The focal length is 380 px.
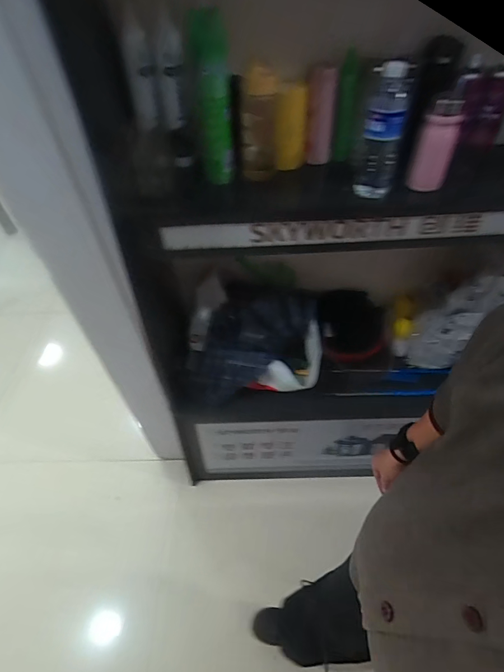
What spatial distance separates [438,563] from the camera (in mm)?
260

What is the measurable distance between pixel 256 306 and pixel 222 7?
2.362ft

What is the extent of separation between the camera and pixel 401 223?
2.591 feet

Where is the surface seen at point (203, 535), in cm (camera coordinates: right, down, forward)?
(-17.6, 72.1, 138.8)

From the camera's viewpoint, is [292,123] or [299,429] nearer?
[292,123]

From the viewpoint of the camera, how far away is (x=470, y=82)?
72.5cm

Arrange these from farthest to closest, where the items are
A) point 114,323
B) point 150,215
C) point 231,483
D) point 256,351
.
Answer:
1. point 231,483
2. point 256,351
3. point 114,323
4. point 150,215

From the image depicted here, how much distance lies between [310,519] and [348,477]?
0.211m

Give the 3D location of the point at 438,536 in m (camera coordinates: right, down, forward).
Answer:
(0.128, 0.138, 0.262)

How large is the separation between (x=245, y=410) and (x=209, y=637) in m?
0.718

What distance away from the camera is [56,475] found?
1.512m

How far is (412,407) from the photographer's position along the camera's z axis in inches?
47.06

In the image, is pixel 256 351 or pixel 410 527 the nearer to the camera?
pixel 410 527

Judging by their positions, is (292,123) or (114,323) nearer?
(292,123)

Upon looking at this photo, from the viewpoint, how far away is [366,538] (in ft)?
1.075

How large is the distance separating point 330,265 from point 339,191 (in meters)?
0.385

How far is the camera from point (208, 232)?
809 mm

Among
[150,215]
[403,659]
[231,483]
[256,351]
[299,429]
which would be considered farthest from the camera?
[231,483]

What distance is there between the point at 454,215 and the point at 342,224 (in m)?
0.221

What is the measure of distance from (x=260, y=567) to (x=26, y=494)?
3.076ft

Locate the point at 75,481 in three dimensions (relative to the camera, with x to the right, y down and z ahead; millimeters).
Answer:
(-689, 568, 1498)

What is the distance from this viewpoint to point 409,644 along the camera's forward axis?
0.264 meters

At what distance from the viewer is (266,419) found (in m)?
1.235
